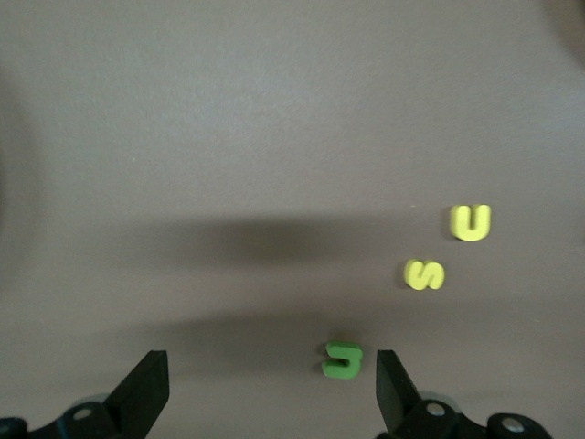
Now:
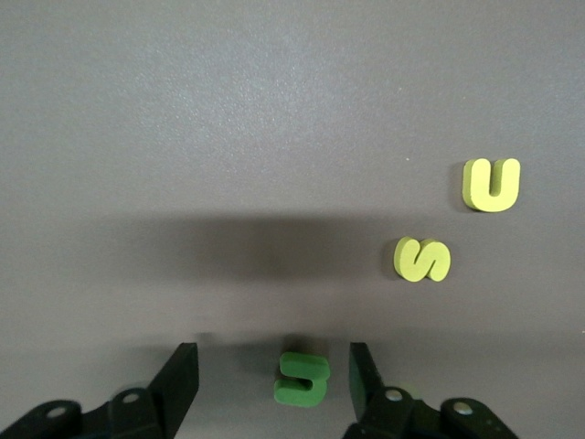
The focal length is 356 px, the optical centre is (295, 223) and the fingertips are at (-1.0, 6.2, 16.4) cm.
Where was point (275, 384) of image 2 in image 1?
[323, 363]
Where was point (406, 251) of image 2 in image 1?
[413, 269]
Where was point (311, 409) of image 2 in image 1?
[350, 380]
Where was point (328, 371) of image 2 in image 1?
[360, 353]
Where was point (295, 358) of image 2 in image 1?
[338, 345]
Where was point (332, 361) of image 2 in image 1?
[362, 346]
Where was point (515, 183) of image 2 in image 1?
[487, 222]
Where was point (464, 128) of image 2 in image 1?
[450, 183]
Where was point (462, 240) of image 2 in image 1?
[451, 260]
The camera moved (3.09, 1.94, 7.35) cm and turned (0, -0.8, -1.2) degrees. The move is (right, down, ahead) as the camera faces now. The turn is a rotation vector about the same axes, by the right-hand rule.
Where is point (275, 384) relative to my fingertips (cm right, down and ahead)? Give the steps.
Same point in image 1: (323, 363)
Lens distortion: small
Corrected for the turn = (323, 363) rotated by (0, 0.8, 1.2) degrees = (325, 364)
Disparity in x = 325 - 275 = 50 px
Pixels from centre = 325 - 295 = 30 px
Depth = (focal length * move right - pixels from centre * move ahead) / disparity = (356 * 3.09 - 30 * 7.35) / 50 = (1100.04 - 220.5) / 50 = 879.54 / 50 = 17.6 cm
Right of the camera = (x - centre x) * depth / focal length = (275 - 295) * 17.6 / 356 = -1.0 cm
Down from the camera = (y - centre y) * depth / focal length = (384 - 223) * 17.6 / 356 = 8.0 cm
Offset = (right, down, depth) - fingertips = (-1.0, 8.0, 17.6) - (-1.0, 6.2, 16.4) = (0.0, 1.8, 1.2) cm
Between the fingers? no
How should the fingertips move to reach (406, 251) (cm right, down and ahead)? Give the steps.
Same point in image 1: (413, 269)
Lens distortion: small
Corrected for the turn = (413, 269) rotated by (0, 0.8, 1.2) degrees = (418, 272)
Disparity in y = 272 - 251 = 21 px
Pixels from centre = 272 - 223 = 49 px
Depth = (focal length * move down - pixels from centre * move ahead) / disparity = (356 * 1.94 - 49 * 7.35) / 21 = (690.64 - 360.15) / 21 = 330.49 / 21 = 15.7 cm
Right of the camera = (x - centre x) * depth / focal length = (406 - 295) * 15.7 / 356 = 4.9 cm
Down from the camera = (y - centre y) * depth / focal length = (251 - 223) * 15.7 / 356 = 1.2 cm
Offset = (right, down, depth) - fingertips = (4.9, 1.2, 15.7) - (-1.0, 6.2, 16.4) = (5.9, -5.0, -0.7) cm
Between the fingers? no
